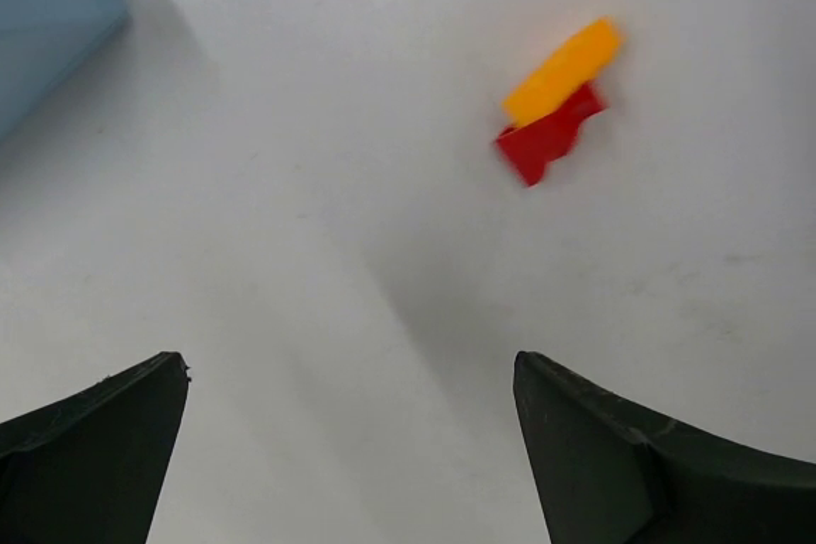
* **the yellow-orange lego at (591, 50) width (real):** 1.1 cm
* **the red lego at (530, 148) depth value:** 16.8 cm
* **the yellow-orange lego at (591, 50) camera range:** 15.2 cm
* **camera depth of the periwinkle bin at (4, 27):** 14.9 cm
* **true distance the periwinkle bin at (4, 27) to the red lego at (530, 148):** 15.2 cm
